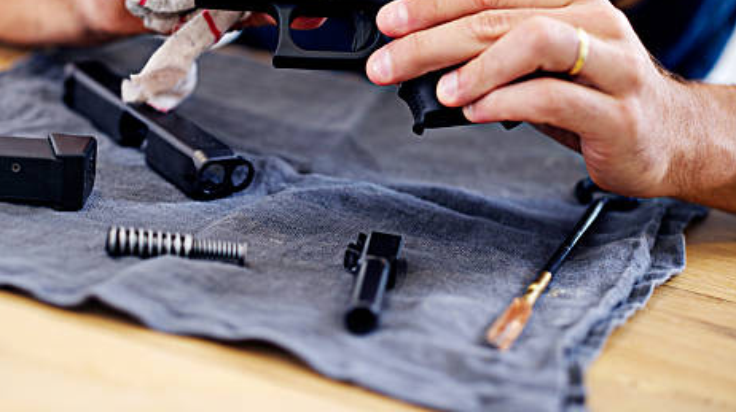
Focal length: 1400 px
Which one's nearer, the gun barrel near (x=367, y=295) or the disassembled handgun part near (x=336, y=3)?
The closer one is the gun barrel.
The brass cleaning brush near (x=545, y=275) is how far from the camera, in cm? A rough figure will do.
Depth: 64 cm.
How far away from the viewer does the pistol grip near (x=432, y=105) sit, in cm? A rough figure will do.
68 cm, roughly.
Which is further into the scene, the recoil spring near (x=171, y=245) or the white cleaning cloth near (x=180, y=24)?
The white cleaning cloth is more distant.
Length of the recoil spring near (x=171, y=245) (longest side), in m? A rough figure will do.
Maybe 0.06 m.
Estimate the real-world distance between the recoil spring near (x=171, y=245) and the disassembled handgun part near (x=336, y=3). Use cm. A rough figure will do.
About 15 cm, straight-line.
